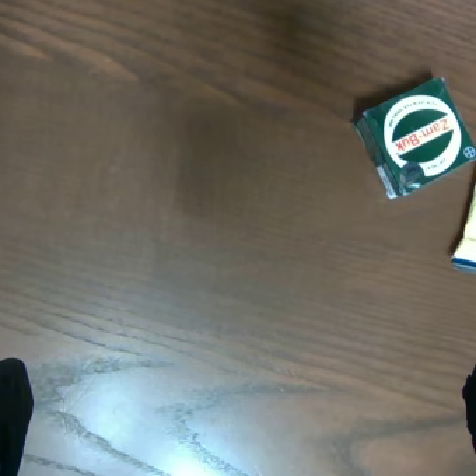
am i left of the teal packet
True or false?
true

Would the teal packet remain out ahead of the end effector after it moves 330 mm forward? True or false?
false

